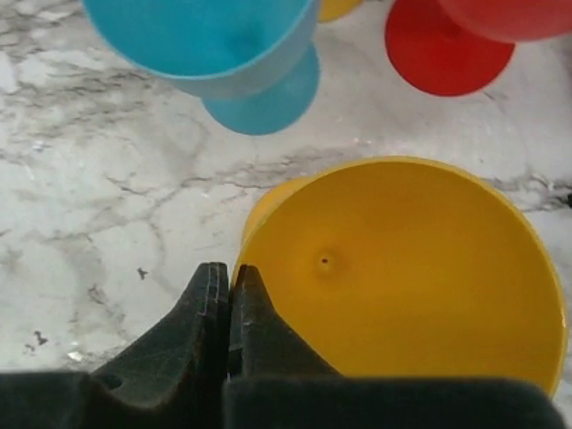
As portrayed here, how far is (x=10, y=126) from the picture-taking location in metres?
0.34

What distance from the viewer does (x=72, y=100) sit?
0.34 meters

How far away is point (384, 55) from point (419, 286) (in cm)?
19.5

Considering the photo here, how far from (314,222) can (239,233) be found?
0.547 feet

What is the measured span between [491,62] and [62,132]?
0.26m

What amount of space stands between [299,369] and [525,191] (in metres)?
0.28

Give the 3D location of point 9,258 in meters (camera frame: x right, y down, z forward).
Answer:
(-0.177, 0.028, 0.340)

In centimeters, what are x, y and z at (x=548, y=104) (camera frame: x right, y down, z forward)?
(15.1, -6.3, 32.3)

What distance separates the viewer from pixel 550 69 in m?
0.32

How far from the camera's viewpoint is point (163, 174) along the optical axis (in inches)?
13.19

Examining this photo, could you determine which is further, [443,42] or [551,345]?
[443,42]

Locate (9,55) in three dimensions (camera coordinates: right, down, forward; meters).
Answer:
(-0.178, -0.103, 0.341)

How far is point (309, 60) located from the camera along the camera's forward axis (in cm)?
32.8

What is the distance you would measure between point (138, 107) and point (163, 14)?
0.13 meters

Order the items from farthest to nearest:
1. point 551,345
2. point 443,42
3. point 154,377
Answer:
point 443,42, point 551,345, point 154,377

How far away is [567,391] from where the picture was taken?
1.055 ft

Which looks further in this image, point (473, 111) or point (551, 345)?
point (473, 111)

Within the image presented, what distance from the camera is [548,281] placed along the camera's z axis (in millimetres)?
139

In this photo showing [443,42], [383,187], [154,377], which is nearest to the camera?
[154,377]

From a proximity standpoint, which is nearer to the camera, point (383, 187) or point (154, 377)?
point (154, 377)

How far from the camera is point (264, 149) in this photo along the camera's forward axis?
0.33 meters

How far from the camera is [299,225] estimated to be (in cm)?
16.8

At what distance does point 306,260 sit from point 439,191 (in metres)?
0.05
